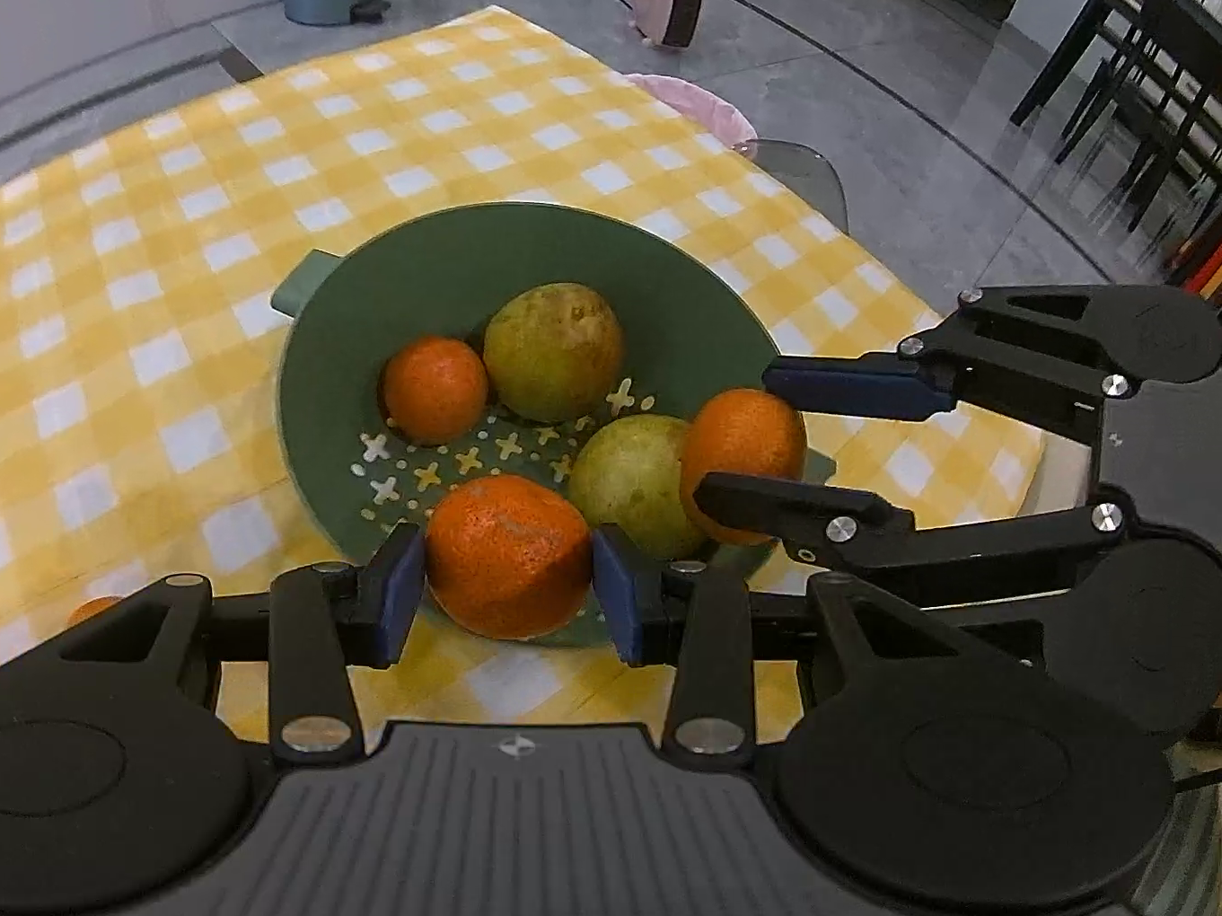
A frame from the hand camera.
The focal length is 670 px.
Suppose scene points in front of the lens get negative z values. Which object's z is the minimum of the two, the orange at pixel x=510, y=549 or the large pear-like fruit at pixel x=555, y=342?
the large pear-like fruit

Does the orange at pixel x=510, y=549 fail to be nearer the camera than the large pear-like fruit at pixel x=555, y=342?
no

